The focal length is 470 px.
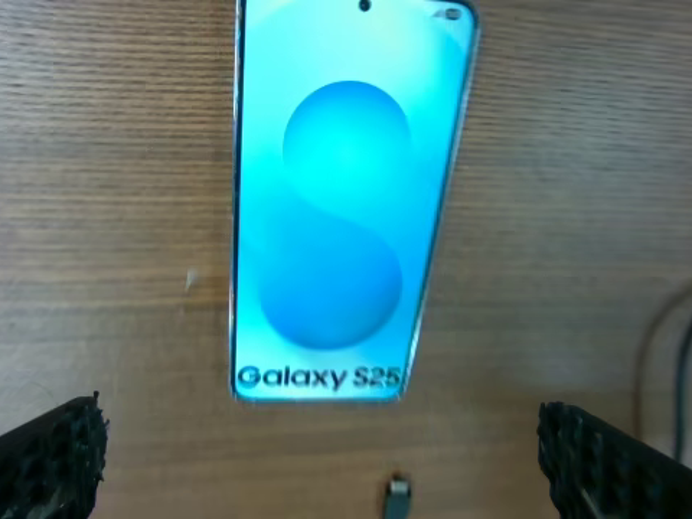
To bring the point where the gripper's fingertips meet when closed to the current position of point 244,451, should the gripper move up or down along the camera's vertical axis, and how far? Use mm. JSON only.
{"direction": "down", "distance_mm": 50}

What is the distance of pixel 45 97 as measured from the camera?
134 mm

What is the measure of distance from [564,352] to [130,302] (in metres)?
0.18

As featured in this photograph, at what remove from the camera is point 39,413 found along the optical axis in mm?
175

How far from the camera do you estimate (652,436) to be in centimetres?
24.8

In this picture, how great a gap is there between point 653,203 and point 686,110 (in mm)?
36

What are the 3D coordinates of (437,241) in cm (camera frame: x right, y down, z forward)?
(3.4, -0.7, 17.7)

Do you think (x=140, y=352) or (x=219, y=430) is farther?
(x=219, y=430)

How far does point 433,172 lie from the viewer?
15.6cm

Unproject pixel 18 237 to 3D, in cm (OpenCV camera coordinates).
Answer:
(-10.7, -0.7, 14.8)

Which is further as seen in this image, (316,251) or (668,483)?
(316,251)

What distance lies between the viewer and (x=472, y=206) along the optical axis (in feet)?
0.57

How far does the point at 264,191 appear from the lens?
0.15 metres

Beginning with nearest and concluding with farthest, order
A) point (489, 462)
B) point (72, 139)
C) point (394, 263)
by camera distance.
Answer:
point (72, 139)
point (394, 263)
point (489, 462)

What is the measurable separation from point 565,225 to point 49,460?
0.18 metres

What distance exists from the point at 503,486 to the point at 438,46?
0.21m

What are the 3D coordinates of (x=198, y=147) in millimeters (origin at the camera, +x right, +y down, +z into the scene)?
(-47, -36, 148)

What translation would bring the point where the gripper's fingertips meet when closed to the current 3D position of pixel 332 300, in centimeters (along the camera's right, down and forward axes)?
(-0.1, -1.9, 7.5)

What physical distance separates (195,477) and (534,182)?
7.34 inches

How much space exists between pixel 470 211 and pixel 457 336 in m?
0.06

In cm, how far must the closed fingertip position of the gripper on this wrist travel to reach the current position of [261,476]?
13.5

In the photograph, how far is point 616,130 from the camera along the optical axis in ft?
0.57

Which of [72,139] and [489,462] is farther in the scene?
[489,462]

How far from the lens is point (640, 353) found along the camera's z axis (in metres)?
0.22

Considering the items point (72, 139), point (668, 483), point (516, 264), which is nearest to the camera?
point (668, 483)

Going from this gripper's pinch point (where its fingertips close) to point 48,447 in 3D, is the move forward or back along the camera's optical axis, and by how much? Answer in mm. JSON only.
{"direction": "back", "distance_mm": 19}

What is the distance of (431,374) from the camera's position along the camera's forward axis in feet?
0.67
